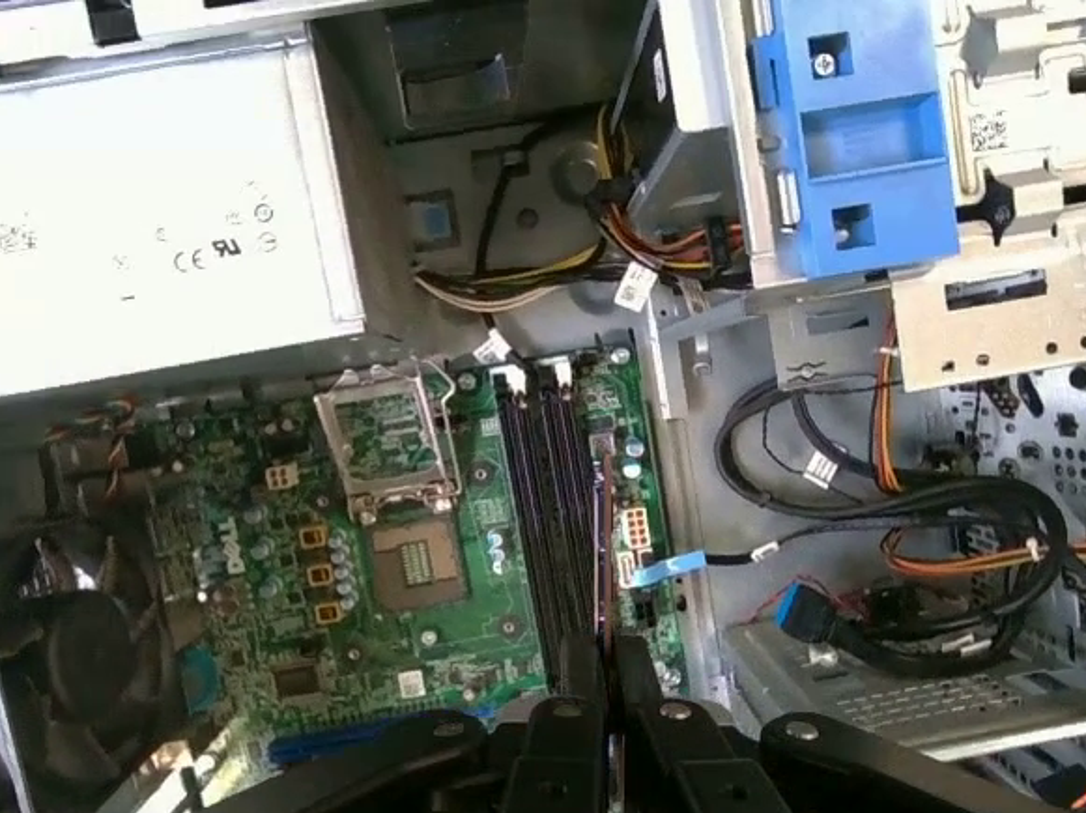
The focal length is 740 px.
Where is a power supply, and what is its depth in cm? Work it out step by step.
Position in the image: (144, 208)
Opposite edges: (108, 64), (161, 366)
Size in the image = √((161 - 108)² + (366 - 64)²) = 307 px
Real size ≈ 7.9 cm
Depth = focal length · real size / size in the image = 740 · 7.9 / 307 = 19.0 cm
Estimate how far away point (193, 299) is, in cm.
19.8
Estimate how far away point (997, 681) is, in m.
0.27
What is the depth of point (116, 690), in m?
0.26
